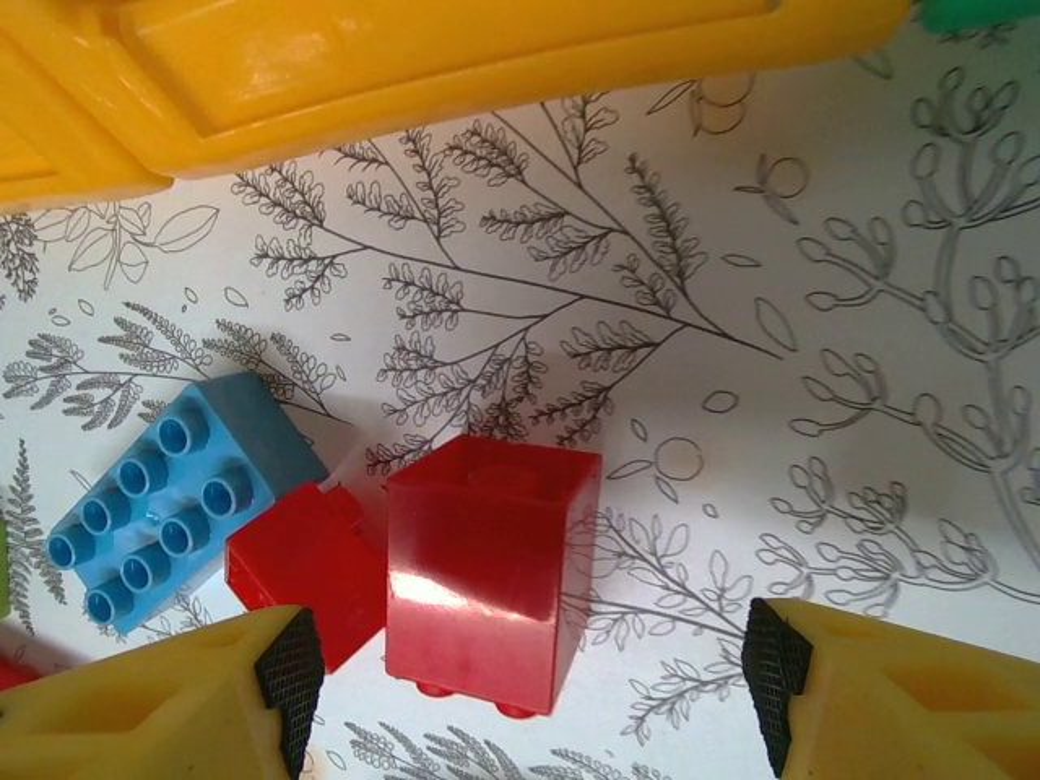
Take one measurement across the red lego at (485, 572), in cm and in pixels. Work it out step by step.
Actual size: about 4.8 cm
Edge pixels: (474, 696), (498, 440)
Apparent size = sqrt((498 - 474)^2 + (696 - 440)^2) = 257 px
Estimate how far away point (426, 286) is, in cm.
13.4
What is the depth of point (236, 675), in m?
0.070
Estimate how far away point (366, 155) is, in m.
0.133
